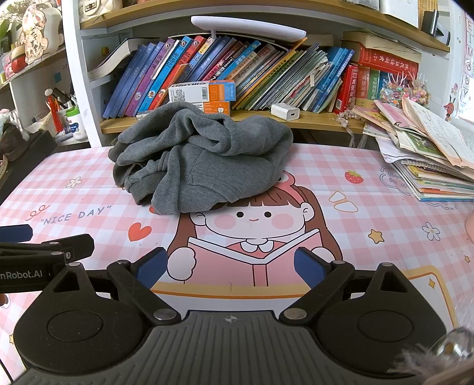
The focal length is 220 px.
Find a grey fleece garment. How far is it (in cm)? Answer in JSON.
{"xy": [185, 157], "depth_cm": 28.1}
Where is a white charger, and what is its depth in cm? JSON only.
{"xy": [283, 111], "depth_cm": 43.4}
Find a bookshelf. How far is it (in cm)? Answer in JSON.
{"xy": [323, 122], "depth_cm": 44.5}
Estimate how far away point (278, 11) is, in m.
0.368
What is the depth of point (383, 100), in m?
0.407
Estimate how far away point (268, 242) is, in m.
0.252
